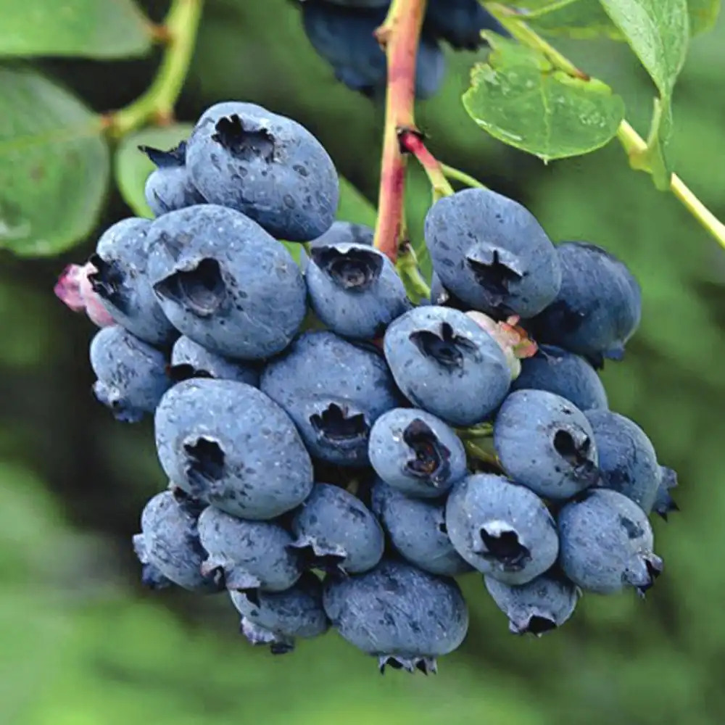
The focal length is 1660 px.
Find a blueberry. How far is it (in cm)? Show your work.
Position in the image: (225, 281)
Endpoints: (157, 219), (289, 341)
Size in pixels = √((289 - 157)² + (341 - 219)²) = 180 px
True size ≈ 1.7 cm
Distance from the camera = focal length × true size / size in pixels = 1660 × 1.7 / 180 = 15.7 cm
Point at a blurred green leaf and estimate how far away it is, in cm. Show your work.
Position in the image: (540, 103)
Endpoints: (472, 77), (615, 132)
Size in pixels = √((615 - 472)² + (132 - 77)²) = 153 px
True size ≈ 1.8 cm
Distance from the camera = focal length × true size / size in pixels = 1660 × 1.8 / 153 = 19.5 cm
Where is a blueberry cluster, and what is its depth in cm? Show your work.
Position in the image: (370, 402)
Endpoints: (104, 233), (648, 585)
Size in pixels = √((648 - 104)² + (585 - 233)²) = 648 px
True size ≈ 6.5 cm
Distance from the camera = focal length × true size / size in pixels = 1660 × 6.5 / 648 = 16.7 cm
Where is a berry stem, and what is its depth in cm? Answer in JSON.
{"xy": [426, 162], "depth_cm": 18.6}
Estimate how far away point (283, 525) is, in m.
0.17
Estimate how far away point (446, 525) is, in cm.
16.6
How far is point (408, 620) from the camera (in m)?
0.17
